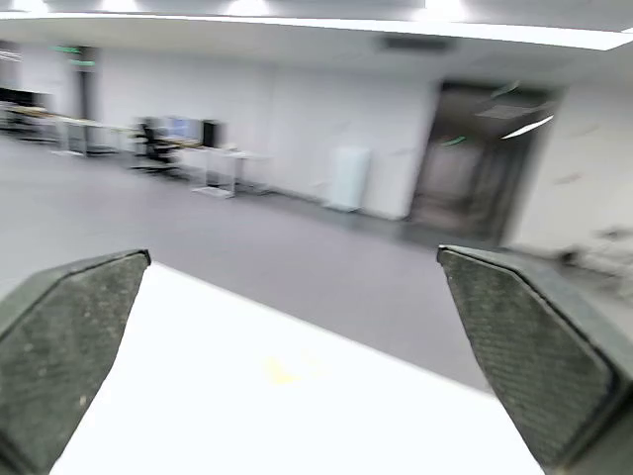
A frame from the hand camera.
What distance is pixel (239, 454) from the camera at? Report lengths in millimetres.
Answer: 322 millimetres from the camera.
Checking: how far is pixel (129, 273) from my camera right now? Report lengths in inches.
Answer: 3.6 inches, roughly.
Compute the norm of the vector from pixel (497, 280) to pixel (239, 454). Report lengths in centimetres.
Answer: 34.9 centimetres or so.
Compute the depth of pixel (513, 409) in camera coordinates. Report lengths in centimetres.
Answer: Roughly 7.3 centimetres.
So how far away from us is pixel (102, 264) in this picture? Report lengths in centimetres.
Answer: Around 8.2 centimetres.
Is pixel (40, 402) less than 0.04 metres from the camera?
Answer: no
